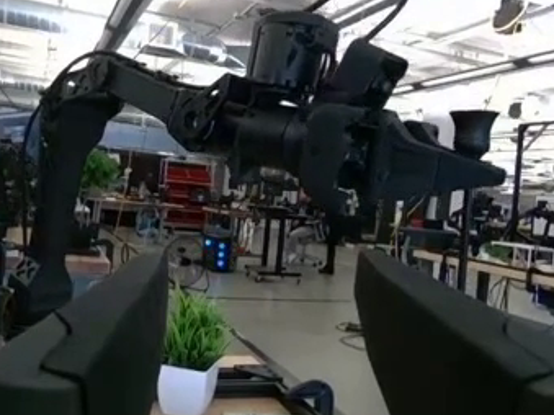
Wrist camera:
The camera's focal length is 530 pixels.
Q1. The point at <33, 242> is how far from the point at <500, 239> in m?
A1. around 3.73 m

Q2. How far off is the point at <500, 239> from whoever took this picture in m?
A2. around 3.89 m

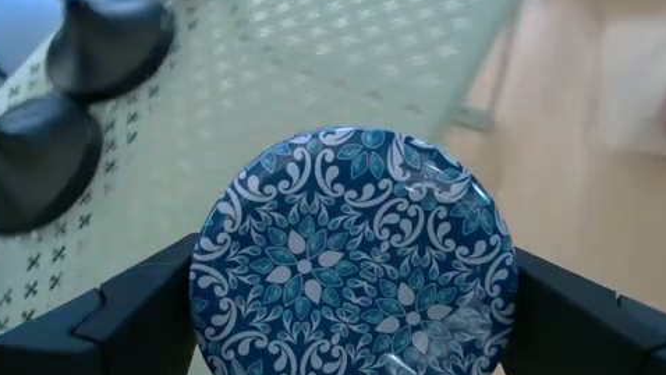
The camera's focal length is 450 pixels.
Q3. The blue patterned tin at pixel <353, 271> is how far from the point at <633, 152> in m?
A3. around 0.27 m

Q4. How far off is the point at <107, 34> from whoever took this picture in m?
A4. around 0.20 m

